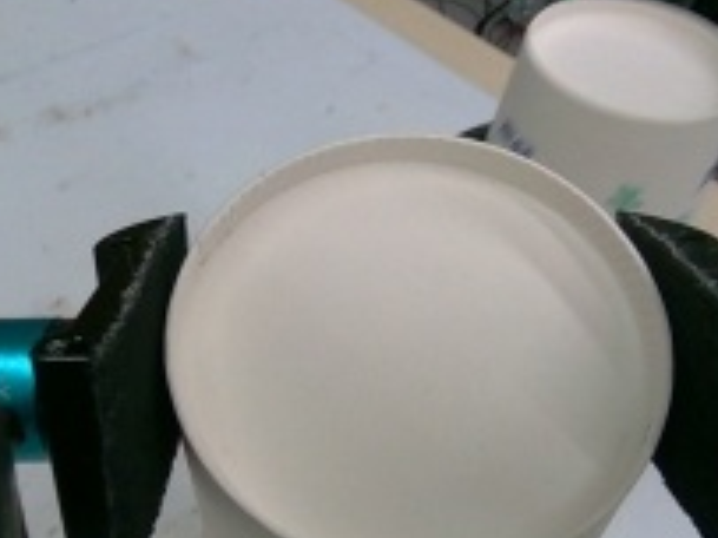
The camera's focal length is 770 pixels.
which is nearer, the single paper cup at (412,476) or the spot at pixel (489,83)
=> the single paper cup at (412,476)
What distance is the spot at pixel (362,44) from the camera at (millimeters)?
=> 533 mm
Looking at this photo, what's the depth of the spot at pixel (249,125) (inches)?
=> 18 in
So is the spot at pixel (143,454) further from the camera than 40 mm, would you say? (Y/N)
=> Y
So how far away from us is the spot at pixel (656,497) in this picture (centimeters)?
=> 32 cm
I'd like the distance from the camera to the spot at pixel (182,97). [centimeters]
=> 47 cm
